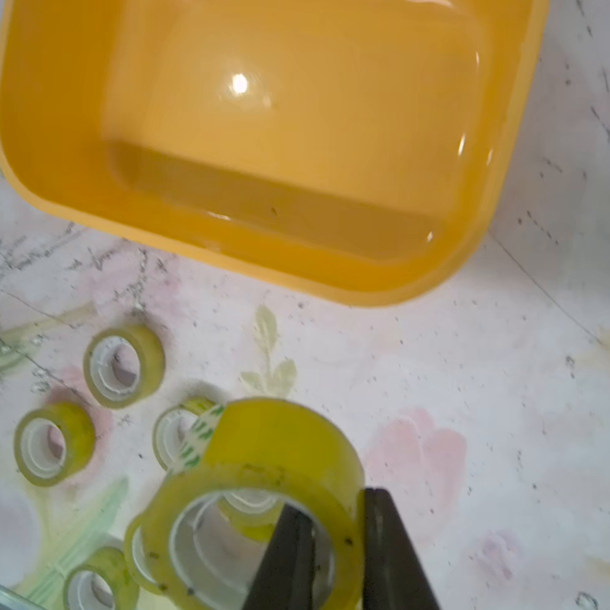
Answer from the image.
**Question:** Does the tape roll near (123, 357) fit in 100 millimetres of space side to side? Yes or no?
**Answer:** yes

